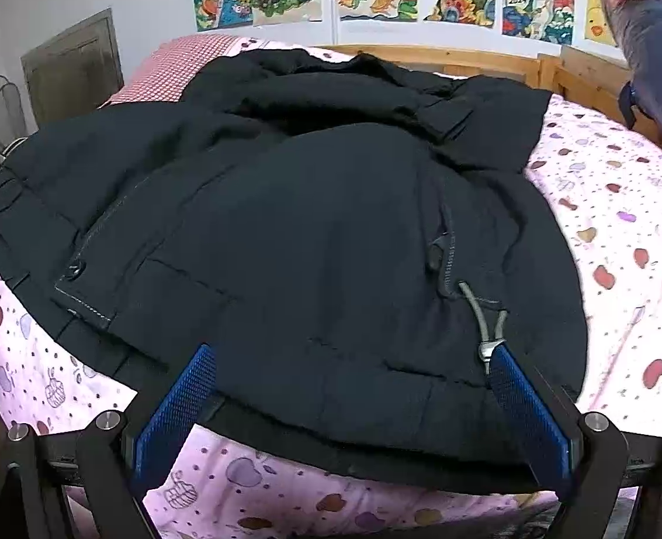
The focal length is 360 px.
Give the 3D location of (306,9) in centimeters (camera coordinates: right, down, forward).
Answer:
(-9.2, -83.8, 95.0)

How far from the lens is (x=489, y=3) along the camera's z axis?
2.628 ft

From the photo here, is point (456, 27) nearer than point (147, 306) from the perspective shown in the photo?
No

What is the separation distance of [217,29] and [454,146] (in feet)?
3.87

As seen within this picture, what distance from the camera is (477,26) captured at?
0.86 meters

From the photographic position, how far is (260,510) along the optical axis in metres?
0.14

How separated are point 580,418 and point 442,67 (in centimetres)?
112.0

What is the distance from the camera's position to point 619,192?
0.787ft

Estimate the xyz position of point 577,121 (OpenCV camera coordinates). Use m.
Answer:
(0.349, -0.206, 0.392)

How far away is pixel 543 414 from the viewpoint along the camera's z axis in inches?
2.83

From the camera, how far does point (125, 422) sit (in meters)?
0.07

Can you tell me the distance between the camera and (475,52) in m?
0.88

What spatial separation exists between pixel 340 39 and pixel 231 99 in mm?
835

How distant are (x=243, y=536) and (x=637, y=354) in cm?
23.8

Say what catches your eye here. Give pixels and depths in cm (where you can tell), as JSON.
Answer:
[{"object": "pink apple-print sheet", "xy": [655, 272], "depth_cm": 17.3}, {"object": "drawcord toggle", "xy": [487, 349]}]

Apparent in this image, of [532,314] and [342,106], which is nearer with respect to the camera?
[532,314]

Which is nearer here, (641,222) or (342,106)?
(641,222)

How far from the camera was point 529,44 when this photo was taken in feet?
2.78
